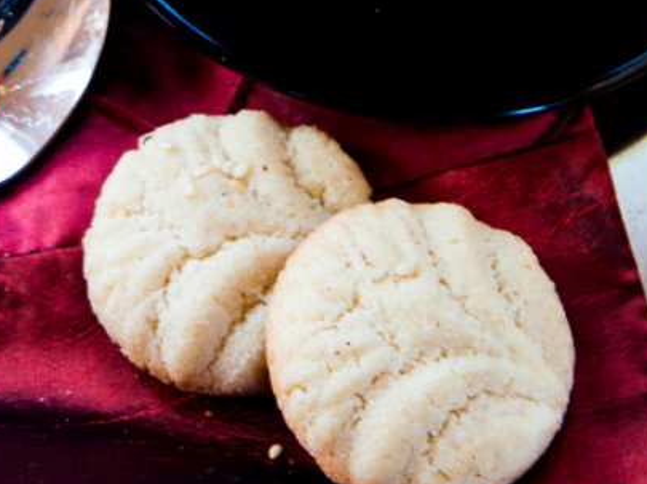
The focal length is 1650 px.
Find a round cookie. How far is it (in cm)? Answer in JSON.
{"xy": [417, 353], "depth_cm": 29.3}
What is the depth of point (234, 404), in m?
0.311
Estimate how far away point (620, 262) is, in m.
0.328
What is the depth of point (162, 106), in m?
0.345
